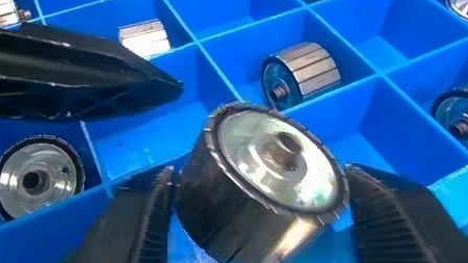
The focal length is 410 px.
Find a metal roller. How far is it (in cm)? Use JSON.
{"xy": [262, 186], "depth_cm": 8.4}
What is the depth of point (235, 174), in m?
0.083
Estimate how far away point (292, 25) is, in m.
0.187
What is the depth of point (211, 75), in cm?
16.9
